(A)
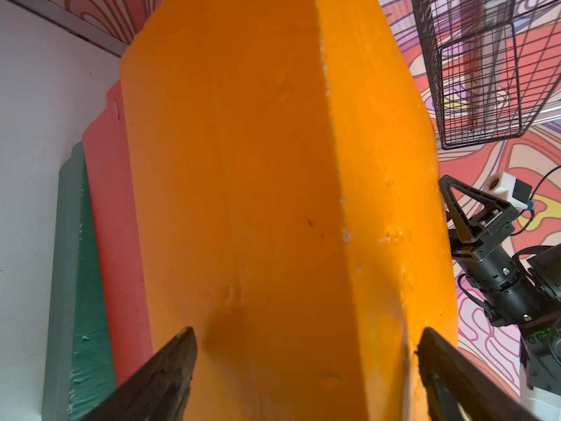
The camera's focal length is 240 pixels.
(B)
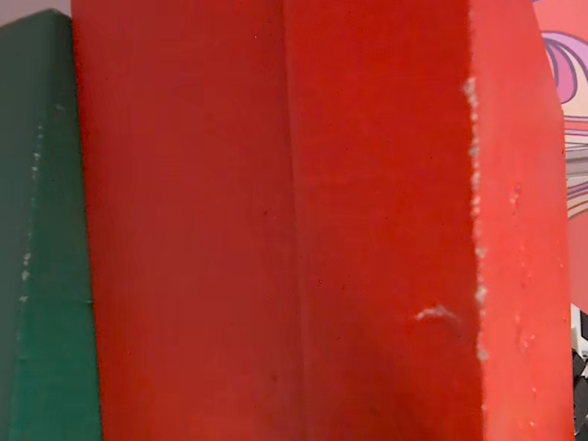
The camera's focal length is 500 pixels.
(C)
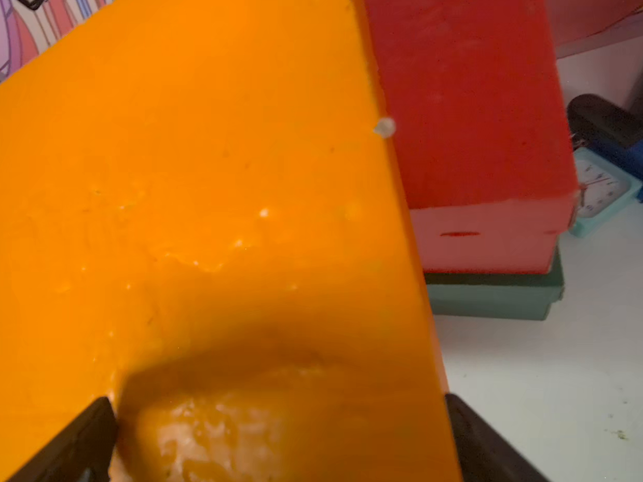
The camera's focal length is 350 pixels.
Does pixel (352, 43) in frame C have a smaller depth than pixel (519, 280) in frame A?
Yes.
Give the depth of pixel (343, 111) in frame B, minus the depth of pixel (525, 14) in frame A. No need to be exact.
-162 millimetres.
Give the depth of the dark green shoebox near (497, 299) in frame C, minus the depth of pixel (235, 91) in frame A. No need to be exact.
241 millimetres.
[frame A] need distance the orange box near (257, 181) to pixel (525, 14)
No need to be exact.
440 millimetres.
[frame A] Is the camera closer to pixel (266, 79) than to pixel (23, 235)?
Yes.
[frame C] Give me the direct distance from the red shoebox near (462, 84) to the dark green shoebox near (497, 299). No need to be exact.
176 millimetres.
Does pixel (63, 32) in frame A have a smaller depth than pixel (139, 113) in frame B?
No.
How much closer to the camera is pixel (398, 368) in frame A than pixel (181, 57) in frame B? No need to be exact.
53 millimetres.
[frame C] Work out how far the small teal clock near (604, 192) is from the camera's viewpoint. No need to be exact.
371 millimetres.
